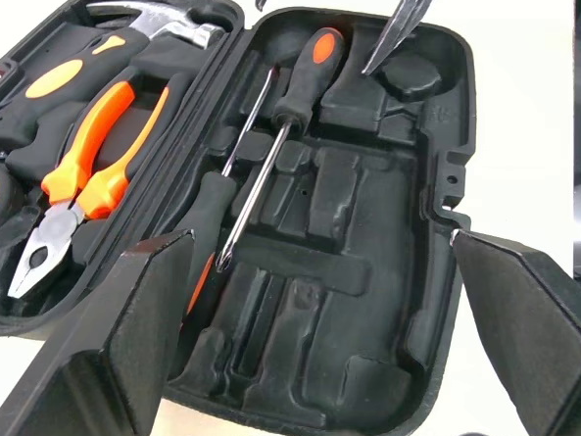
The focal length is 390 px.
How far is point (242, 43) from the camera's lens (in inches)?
9.55

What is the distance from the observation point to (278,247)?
185mm

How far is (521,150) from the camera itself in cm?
22.0

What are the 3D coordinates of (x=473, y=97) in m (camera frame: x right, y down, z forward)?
(0.100, -0.066, 0.209)

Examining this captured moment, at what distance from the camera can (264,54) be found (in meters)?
0.251

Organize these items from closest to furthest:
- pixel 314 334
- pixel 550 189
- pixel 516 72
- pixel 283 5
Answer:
pixel 314 334, pixel 550 189, pixel 516 72, pixel 283 5

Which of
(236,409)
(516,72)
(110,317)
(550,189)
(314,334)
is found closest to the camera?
(110,317)

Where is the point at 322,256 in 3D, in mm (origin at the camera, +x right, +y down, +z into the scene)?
(15, 18, 184)

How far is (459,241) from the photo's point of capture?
0.326 ft

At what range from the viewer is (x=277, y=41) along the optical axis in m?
0.257

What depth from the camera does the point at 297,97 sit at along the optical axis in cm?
21.8

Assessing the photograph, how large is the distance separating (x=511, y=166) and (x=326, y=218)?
118mm

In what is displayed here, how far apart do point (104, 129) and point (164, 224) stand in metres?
0.080

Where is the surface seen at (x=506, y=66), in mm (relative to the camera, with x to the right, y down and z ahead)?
(147, -104, 259)

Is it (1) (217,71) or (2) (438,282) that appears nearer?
(2) (438,282)

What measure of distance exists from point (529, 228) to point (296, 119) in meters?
0.134

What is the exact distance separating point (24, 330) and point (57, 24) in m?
0.213

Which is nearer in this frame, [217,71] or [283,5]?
[217,71]

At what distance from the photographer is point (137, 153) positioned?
0.200m

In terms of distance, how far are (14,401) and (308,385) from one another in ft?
0.382

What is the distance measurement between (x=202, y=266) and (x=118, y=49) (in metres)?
0.167

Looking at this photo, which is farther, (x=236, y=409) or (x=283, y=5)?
(x=283, y=5)

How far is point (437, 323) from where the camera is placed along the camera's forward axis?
0.148 m
